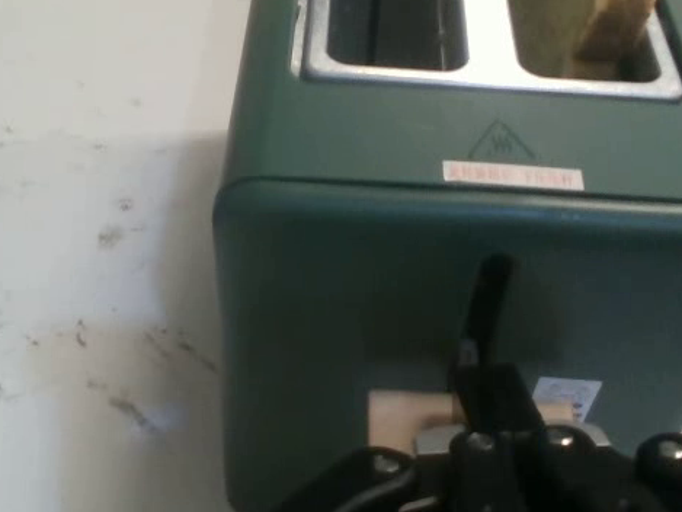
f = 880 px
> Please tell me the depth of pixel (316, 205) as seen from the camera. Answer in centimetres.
About 18.5 centimetres from the camera.
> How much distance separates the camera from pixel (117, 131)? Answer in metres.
I'd estimate 0.430 metres.
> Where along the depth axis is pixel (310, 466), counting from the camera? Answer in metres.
Approximately 0.259 metres.
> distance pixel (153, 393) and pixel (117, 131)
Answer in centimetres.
Roughly 15.7 centimetres in a straight line.
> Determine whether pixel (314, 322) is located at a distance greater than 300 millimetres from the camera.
No.
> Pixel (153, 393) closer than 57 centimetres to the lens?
Yes.
